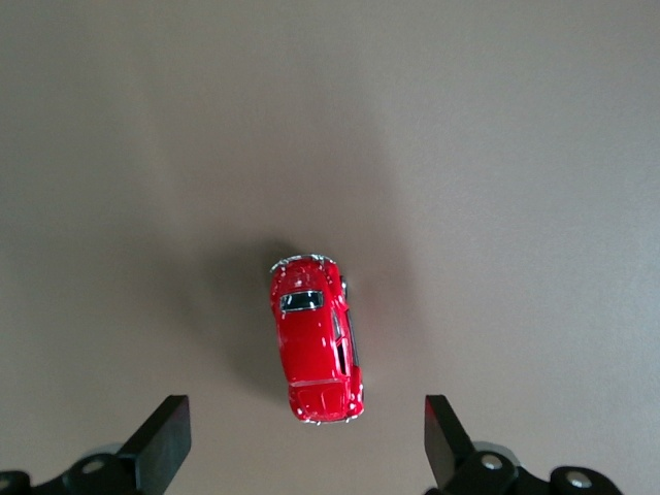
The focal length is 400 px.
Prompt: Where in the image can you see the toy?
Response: [315, 339]

